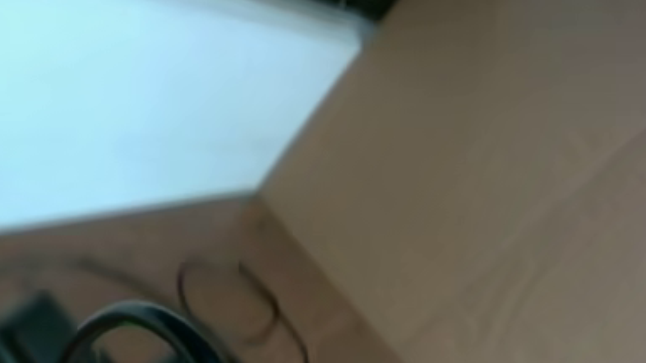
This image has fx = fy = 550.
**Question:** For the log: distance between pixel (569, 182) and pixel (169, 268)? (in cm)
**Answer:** About 60.1 cm

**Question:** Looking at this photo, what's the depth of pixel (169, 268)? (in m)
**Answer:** About 0.793 m

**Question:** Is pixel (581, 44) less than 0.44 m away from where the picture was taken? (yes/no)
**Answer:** No

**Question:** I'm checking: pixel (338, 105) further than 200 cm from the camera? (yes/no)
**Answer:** No

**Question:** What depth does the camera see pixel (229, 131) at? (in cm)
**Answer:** About 88.5 cm

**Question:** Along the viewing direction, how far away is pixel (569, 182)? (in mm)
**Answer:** About 853 mm

